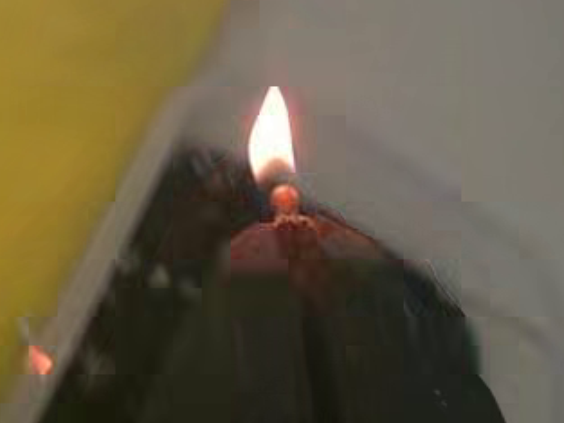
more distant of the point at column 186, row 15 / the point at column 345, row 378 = the point at column 186, row 15
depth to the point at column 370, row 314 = 3 inches
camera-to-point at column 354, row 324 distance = 3 inches
